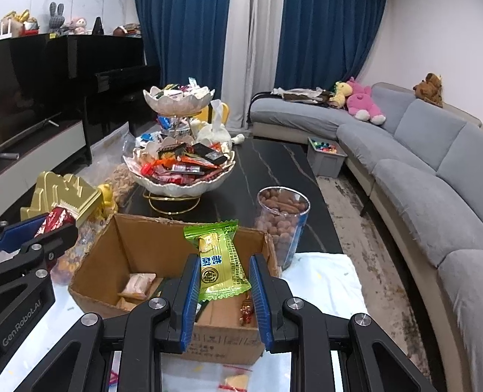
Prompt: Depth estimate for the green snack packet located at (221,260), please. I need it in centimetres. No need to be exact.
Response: Approx. 12 cm.

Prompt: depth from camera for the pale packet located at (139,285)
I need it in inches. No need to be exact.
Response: Approx. 13 in.

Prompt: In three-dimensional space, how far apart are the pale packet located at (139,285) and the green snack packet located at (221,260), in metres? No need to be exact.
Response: Approx. 0.28 m.

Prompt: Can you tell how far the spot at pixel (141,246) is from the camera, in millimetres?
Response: Approx. 328 mm.

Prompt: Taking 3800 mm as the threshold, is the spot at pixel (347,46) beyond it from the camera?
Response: No.

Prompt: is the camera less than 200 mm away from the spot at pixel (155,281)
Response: No.

